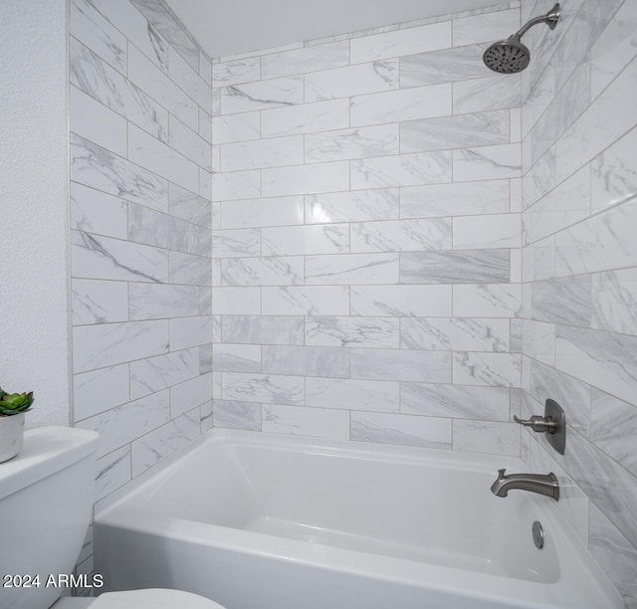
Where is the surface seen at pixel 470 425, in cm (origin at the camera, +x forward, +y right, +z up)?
(164, 69, -55)

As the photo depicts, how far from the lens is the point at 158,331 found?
1528 millimetres

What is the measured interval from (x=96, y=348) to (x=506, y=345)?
163 cm

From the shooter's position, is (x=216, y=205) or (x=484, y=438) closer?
(x=484, y=438)

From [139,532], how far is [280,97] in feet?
6.45

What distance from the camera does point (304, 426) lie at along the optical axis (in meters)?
1.85

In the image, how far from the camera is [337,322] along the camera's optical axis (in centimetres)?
179

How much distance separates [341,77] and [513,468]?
1964 mm

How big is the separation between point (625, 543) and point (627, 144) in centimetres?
86

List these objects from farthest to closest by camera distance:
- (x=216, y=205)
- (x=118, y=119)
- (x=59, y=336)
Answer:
(x=216, y=205) > (x=118, y=119) > (x=59, y=336)

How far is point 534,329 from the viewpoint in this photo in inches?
55.1

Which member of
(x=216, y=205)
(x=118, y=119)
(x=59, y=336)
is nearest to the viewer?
(x=59, y=336)

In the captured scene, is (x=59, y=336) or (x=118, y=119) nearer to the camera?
(x=59, y=336)

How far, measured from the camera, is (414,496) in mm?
1609

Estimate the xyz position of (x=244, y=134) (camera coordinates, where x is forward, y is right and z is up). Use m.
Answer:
(1.91, -0.39, 0.90)

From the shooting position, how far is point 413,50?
1.68 metres

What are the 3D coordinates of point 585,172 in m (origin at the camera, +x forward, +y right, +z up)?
(0.98, 0.73, 0.36)

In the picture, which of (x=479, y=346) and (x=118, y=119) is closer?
(x=118, y=119)

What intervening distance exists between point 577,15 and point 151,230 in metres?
1.58

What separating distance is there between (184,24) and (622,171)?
1892 millimetres

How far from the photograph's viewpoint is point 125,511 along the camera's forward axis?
4.07 ft

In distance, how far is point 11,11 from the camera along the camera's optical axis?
97 cm

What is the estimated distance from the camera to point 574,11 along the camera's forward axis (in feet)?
3.43
